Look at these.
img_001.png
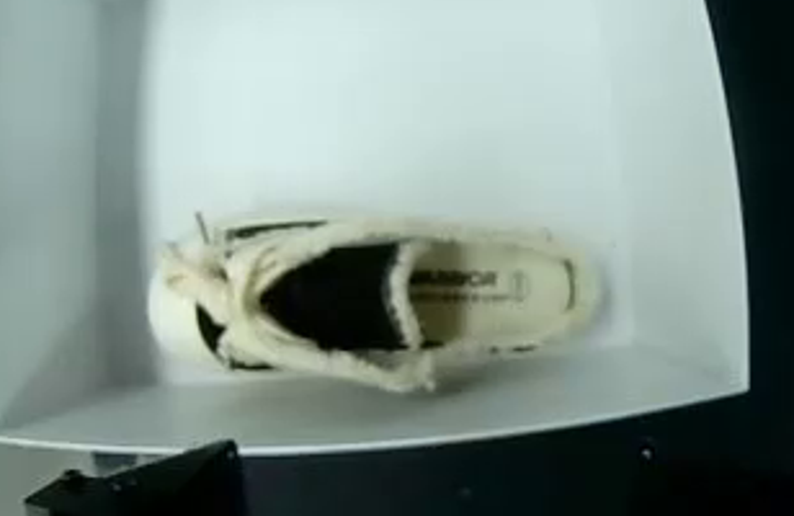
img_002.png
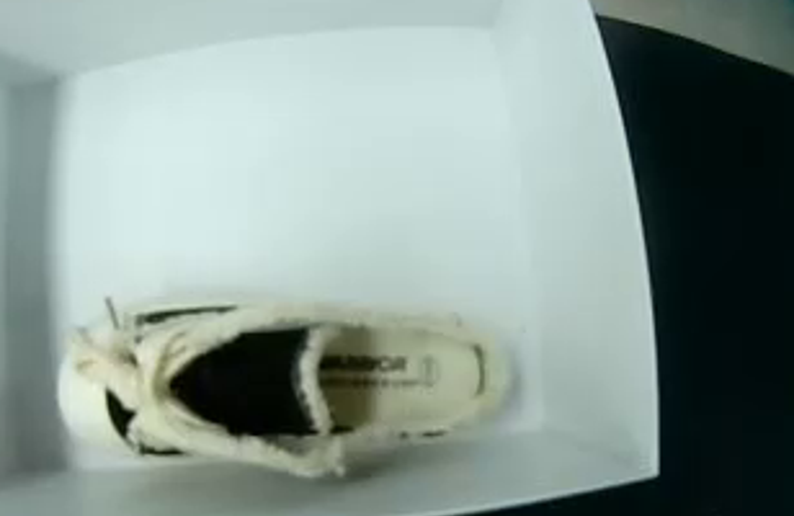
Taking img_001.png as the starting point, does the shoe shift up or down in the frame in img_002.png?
Down

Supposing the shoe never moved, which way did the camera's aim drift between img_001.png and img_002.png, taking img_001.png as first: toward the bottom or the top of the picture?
The top

